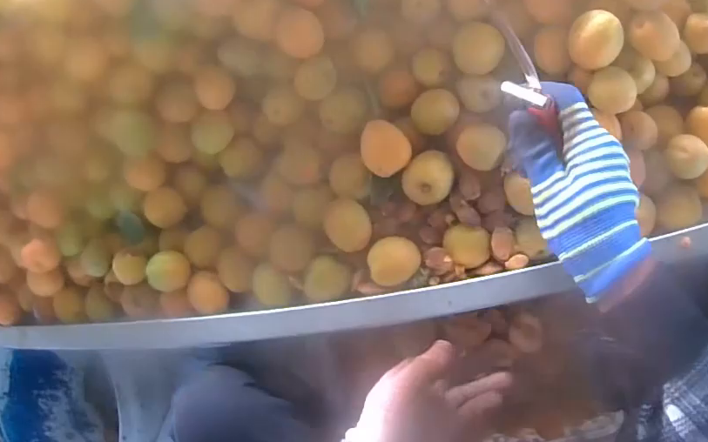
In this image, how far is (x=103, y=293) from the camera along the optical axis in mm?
551

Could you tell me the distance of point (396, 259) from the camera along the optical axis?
1.498 feet

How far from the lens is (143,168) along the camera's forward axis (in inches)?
20.86

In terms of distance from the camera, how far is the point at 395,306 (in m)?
0.433

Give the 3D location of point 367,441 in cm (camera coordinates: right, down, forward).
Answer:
(0.3, 16.2, 37.0)

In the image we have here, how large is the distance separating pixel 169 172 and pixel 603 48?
428 millimetres

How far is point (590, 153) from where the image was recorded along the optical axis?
0.305 metres

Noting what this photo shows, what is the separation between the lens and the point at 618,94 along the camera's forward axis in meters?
0.385

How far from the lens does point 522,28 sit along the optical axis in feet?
1.452

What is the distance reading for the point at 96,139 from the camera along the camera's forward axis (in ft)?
1.739

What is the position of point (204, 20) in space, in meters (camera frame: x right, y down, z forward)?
(-0.148, -0.181, 0.469)

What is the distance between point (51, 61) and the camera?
1.698 feet

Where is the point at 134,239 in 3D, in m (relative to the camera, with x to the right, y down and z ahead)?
(-0.228, 0.026, 0.524)
